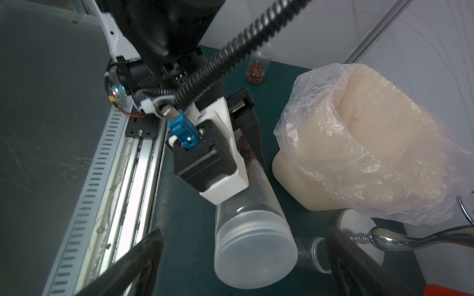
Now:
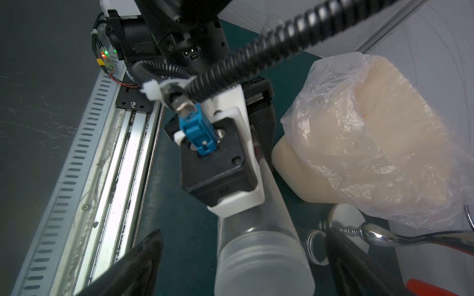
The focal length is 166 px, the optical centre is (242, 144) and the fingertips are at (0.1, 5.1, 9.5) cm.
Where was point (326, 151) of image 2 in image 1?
[315, 157]
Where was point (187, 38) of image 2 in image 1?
[175, 67]
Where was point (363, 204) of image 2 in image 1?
[359, 206]
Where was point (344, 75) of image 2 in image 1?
[323, 86]
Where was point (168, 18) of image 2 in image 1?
[158, 55]
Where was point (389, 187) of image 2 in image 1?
[379, 185]
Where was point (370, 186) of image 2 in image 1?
[361, 186]
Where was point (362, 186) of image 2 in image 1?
[354, 187]
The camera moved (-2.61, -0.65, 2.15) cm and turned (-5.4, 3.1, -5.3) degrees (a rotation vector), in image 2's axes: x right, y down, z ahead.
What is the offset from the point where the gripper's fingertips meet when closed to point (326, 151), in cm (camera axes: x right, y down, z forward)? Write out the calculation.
In image 1: (315, 157)
Lens distortion: small
Corrected for the turn = (315, 157) rotated by (5.4, -3.1, 5.3) degrees = (303, 147)
Parallax in x = 303 - 326 = -23 px
Pixels from centre = 303 - 242 = 61 px
Depth = (focal length × move right - pixels from centre × move ahead) / parallax = (166 × (-2.61) - 61 × 2.15) / (-23) = (-433.26 - 131.15) / (-23) = -564.41 / (-23) = 24.5 cm
Right of the camera = (x - centre x) × depth / focal length = (326 - 242) × 24.5 / 166 = 12.4 cm
Down from the camera = (y - centre y) × depth / focal length = (151 - 144) × 24.5 / 166 = 1.0 cm
Offset = (right, down, depth) - fingertips = (12.4, 1.0, 24.5) - (0.1, 5.1, 9.5) = (12.3, -4.1, 15.0) cm
Would closing now pinch that exact spot? no
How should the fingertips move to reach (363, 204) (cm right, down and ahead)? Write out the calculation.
In image 1: (359, 206)
Lens distortion: small
Corrected for the turn = (359, 206) rotated by (5.4, -3.1, 5.3) degrees = (338, 196)
Parallax in x = 338 - 363 = -25 px
Pixels from centre = 338 - 242 = 96 px
Depth = (focal length × move right - pixels from centre × move ahead) / parallax = (166 × (-2.61) - 96 × 2.15) / (-25) = (-433.26 - 206.4) / (-25) = -639.66 / (-25) = 25.6 cm
Right of the camera ≈ 18.5 cm
Down from the camera ≈ 8.8 cm
Offset = (right, down, depth) - fingertips = (18.5, 8.8, 25.6) - (0.1, 5.1, 9.5) = (18.4, 3.7, 16.1) cm
Would closing now pinch that exact spot? no
